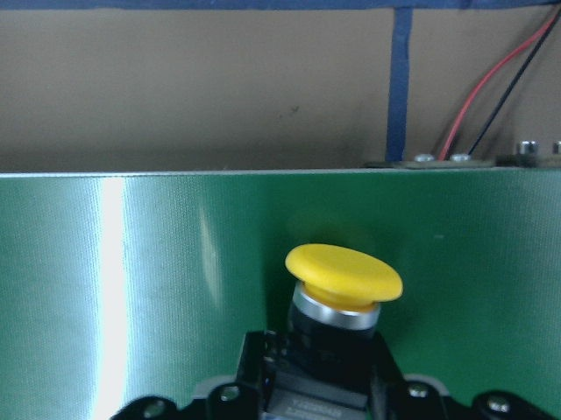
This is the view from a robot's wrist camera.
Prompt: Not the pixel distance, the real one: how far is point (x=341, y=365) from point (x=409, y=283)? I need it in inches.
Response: 1.8

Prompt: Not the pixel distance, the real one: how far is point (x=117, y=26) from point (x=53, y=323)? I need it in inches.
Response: 6.1

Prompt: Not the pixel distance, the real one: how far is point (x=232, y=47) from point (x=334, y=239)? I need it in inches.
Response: 4.9

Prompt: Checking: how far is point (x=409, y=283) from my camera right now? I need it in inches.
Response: 6.4

